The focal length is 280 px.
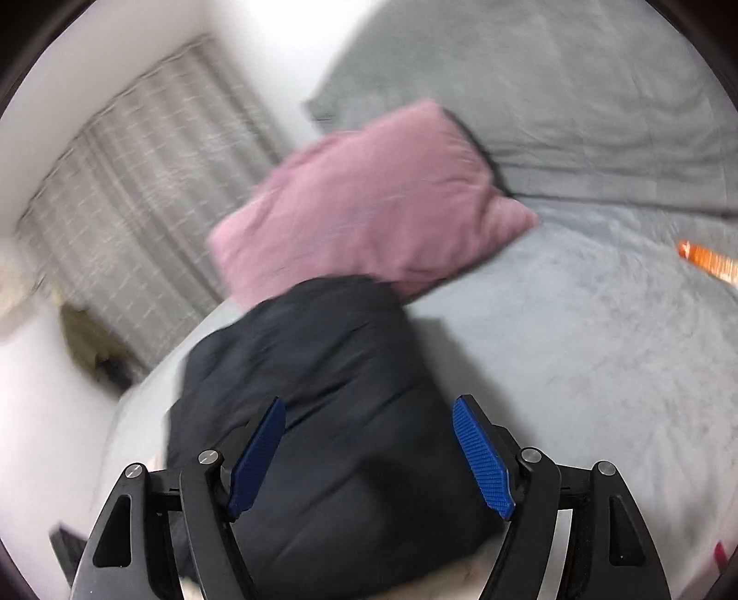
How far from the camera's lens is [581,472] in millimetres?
63

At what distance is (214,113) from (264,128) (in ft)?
1.652

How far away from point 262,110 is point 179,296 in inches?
71.11

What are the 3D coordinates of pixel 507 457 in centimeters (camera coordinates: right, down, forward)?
(4.2, 4.1, 7.3)

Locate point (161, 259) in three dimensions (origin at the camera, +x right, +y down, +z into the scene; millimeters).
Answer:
(-1820, -554, 1949)

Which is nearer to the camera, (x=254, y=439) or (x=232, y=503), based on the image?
(x=232, y=503)

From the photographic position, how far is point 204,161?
1817mm

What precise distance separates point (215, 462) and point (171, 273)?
103.93 inches

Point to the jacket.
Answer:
(322, 415)

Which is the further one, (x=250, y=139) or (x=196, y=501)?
(x=250, y=139)

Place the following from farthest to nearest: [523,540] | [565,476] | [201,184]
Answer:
[201,184]
[565,476]
[523,540]

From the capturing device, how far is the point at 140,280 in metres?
1.906

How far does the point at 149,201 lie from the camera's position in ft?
5.664

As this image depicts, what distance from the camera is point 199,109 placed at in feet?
5.220

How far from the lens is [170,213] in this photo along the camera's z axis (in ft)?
6.084

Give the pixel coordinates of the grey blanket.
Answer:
(576, 346)

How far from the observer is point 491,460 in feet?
0.250

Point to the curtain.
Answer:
[138, 184]

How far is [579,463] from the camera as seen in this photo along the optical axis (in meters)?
0.175

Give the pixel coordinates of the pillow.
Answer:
[369, 203]

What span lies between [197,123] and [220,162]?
1.559 feet
